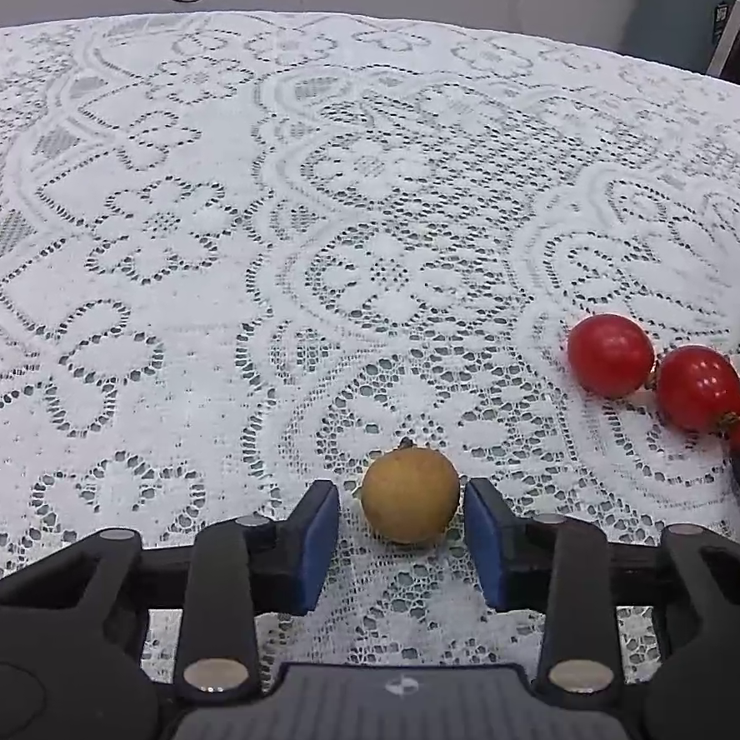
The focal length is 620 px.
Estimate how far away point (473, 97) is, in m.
0.36
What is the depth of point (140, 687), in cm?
5.5
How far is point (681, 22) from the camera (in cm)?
134.4
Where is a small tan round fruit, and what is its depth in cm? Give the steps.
Position in the image: (409, 495)
Edge pixels: (386, 542), (431, 449)
Apparent size = sqrt((431 - 386)^2 + (542 - 449)^2) = 103 px
True size ≈ 2.7 cm
Depth = focal length * true size / apparent size = 620 * 2.7 / 103 = 16.3 cm
